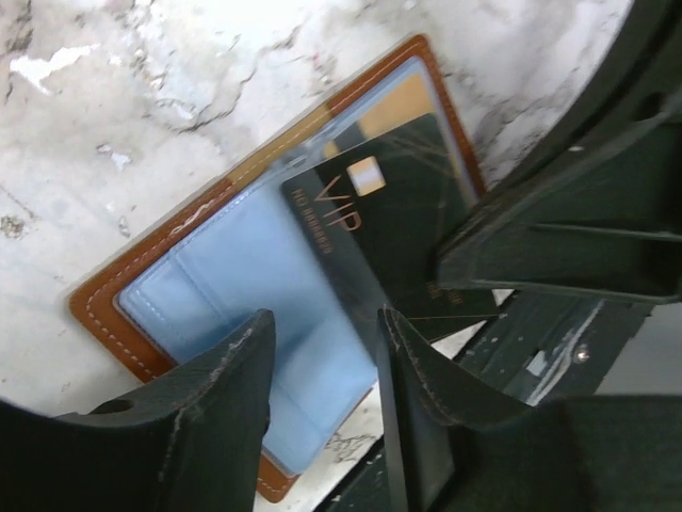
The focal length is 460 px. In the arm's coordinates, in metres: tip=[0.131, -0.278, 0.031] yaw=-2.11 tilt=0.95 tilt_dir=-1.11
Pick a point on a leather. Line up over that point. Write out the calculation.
Leather: at (95, 299)
Going straight down, the gripper lands at: (306, 312)
Offset right in the image ~ -0.063 m
Offset up in the image ~ 0.011 m
Image right, in the arm's axes = (cos(yaw), sin(yaw)) = (cos(-2.11), sin(-2.11)) = (-0.513, -0.858)
Image up, in the arm's axes = (-sin(yaw), cos(yaw)) = (0.858, -0.513)
Move = offset right * image right + offset up * image up = -0.063 * (-0.513, -0.858) + 0.011 * (0.858, -0.513) = (0.042, 0.048) m
Target = tip + move = (0.131, -0.278) + (0.042, 0.048) = (0.173, -0.230) m
Length of the move = sqrt(0.042**2 + 0.048**2) = 0.064 m
Lined up before moving (within 0.02 m)? 0.064 >= 0.02, so no
